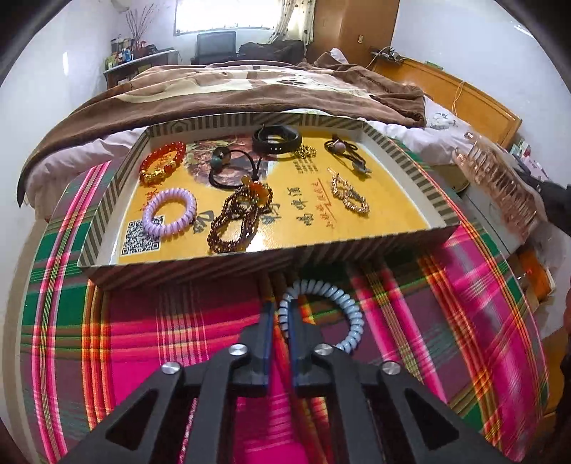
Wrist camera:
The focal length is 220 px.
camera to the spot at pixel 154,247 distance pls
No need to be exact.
15 cm

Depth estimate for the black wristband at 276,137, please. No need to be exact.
27 cm

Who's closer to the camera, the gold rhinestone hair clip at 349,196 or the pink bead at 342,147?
the gold rhinestone hair clip

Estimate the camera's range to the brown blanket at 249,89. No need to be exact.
59 cm

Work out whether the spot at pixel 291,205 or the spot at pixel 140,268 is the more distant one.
the spot at pixel 291,205

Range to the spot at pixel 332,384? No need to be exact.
6 cm

